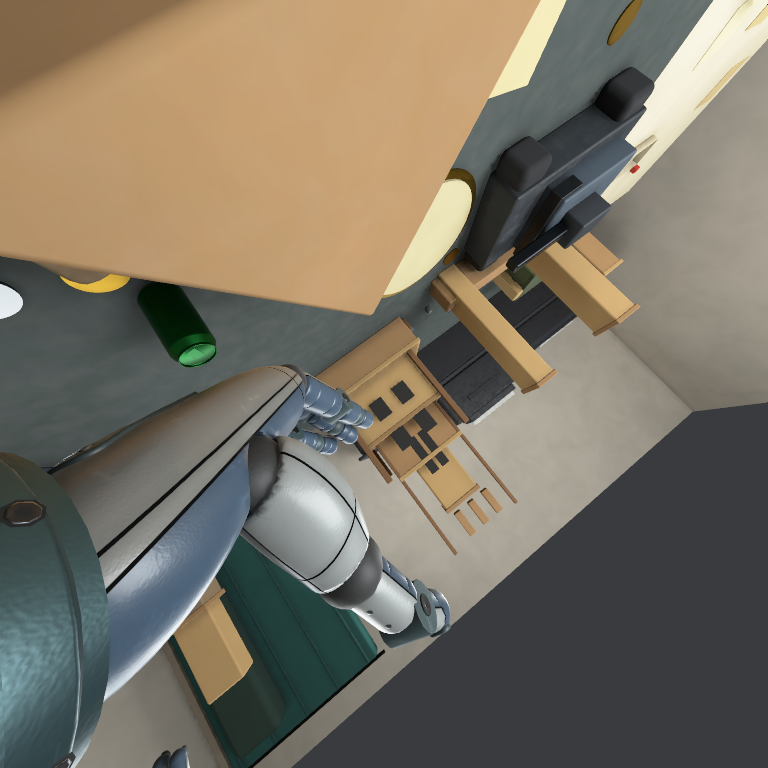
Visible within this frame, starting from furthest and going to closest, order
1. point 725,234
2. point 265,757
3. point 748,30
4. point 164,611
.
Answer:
point 265,757 → point 725,234 → point 748,30 → point 164,611

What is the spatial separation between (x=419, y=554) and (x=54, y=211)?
3.740 m

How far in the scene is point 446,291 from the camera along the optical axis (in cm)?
109.6

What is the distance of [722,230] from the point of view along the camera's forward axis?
91.75 inches

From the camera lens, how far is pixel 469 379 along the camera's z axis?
8.963 ft

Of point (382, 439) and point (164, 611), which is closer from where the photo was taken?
point (164, 611)

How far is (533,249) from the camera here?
856 millimetres

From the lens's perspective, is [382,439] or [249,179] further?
[382,439]

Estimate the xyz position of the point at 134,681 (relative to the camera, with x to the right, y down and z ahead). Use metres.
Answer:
(-2.207, 2.632, 2.565)

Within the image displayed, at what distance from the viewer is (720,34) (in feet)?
3.136

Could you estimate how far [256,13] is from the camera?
13.1 centimetres

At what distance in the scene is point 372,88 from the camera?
18.8 centimetres

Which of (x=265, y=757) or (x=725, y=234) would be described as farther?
(x=265, y=757)

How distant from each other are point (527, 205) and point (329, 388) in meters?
0.930

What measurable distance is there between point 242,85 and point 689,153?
3.566 meters

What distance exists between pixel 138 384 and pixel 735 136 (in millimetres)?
3656

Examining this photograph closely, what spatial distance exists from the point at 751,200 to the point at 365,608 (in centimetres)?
363.8

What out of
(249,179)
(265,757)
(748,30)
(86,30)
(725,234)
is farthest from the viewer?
(265,757)

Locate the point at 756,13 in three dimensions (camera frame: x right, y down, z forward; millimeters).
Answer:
(1295, -1288, 1008)

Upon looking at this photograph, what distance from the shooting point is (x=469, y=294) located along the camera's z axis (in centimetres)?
106.9

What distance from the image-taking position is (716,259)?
8.100ft

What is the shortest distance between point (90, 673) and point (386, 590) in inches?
2.94

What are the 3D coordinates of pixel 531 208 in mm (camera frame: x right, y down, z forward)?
(431, -512, 846)
